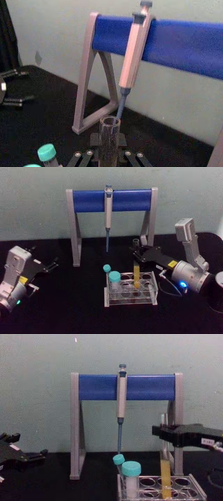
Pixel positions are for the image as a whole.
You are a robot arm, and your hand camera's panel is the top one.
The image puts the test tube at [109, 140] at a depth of 139 mm.
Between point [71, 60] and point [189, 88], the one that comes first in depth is point [189, 88].
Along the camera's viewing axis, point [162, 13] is 372 mm out.
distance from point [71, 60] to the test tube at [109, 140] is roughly 548 mm
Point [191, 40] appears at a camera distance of 245 mm.
